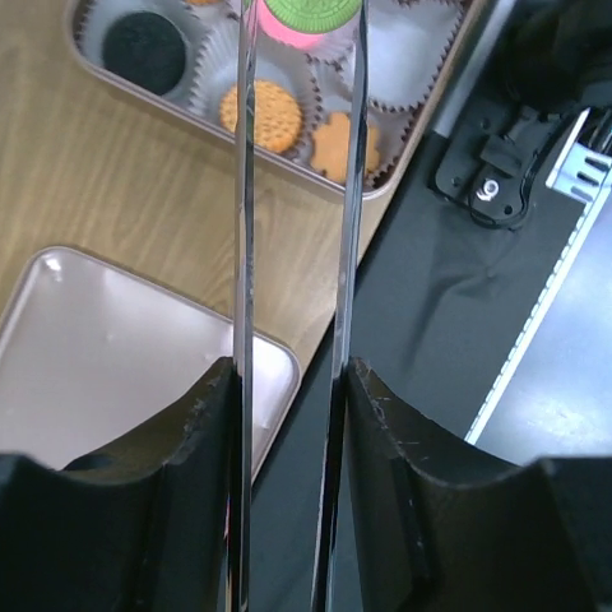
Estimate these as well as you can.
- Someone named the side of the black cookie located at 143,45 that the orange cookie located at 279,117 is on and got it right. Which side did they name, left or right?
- right
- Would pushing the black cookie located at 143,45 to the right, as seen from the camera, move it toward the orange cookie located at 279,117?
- yes
